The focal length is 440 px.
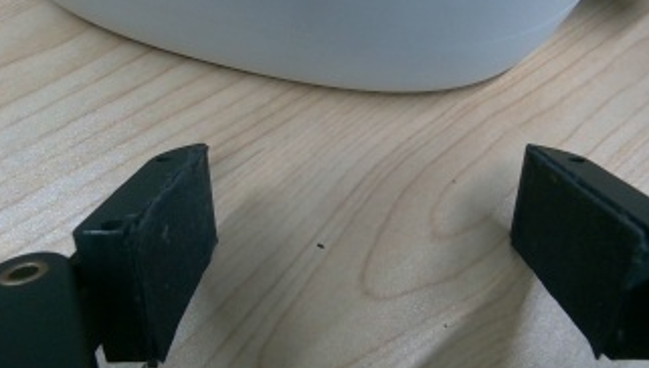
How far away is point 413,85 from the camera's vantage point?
0.115 metres

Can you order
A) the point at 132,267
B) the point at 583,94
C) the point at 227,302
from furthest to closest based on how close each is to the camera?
the point at 583,94 → the point at 227,302 → the point at 132,267

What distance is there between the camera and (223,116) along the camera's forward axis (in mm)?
121

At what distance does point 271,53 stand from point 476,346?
0.085m

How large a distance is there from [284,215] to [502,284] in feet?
0.177

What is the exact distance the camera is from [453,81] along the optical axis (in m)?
0.115

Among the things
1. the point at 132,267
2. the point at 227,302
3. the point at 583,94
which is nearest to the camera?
the point at 132,267

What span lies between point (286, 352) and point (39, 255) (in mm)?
51

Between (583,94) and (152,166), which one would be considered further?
(583,94)

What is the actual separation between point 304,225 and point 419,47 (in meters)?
0.050

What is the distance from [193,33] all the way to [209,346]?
0.078 metres

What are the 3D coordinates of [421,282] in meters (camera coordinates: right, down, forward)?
(0.022, 0.023, 0.101)

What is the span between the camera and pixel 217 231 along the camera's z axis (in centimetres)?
10.6

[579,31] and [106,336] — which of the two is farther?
[579,31]

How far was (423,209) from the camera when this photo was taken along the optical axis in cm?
10.8

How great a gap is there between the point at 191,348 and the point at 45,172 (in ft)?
0.198

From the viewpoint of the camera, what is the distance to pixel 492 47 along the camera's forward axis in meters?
0.105

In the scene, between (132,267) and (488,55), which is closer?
(132,267)

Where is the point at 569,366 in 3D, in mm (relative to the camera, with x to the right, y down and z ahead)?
(53, 39, 92)

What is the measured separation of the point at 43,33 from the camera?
134mm

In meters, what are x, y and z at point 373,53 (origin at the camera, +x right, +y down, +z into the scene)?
(0.012, -0.031, 0.105)

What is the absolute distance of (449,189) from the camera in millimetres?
111

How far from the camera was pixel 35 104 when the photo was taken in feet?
0.403
